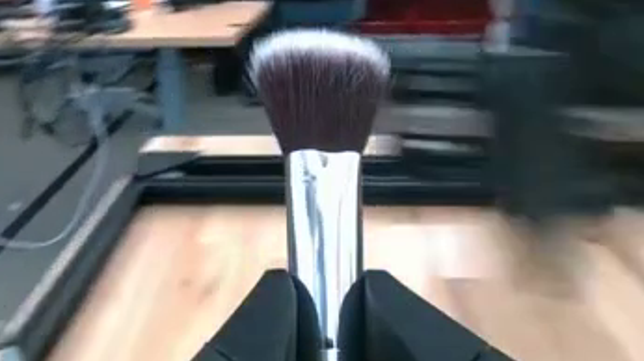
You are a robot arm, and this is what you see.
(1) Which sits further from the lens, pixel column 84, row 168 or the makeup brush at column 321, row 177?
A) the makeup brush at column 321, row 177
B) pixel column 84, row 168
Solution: B) pixel column 84, row 168
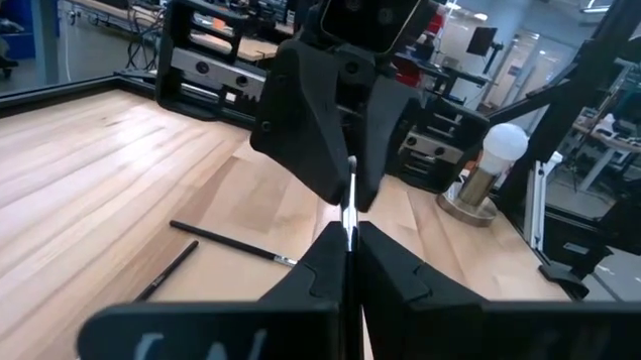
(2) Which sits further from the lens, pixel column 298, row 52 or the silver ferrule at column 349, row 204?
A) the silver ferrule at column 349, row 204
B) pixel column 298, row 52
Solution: B) pixel column 298, row 52
